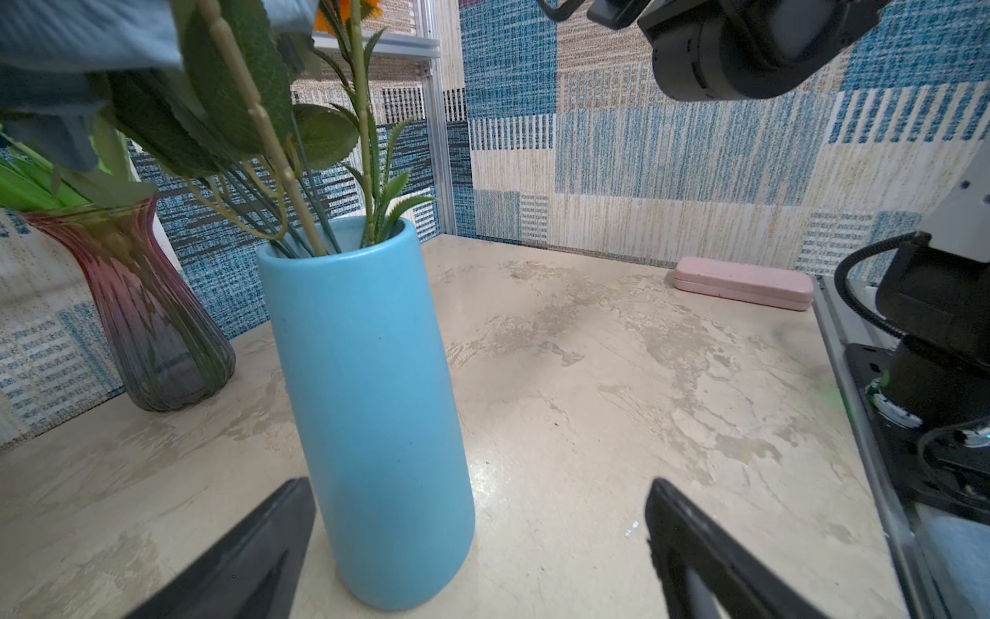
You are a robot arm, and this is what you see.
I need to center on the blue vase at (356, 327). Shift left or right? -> Left.
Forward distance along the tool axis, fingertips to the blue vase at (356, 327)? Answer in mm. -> 65 mm.
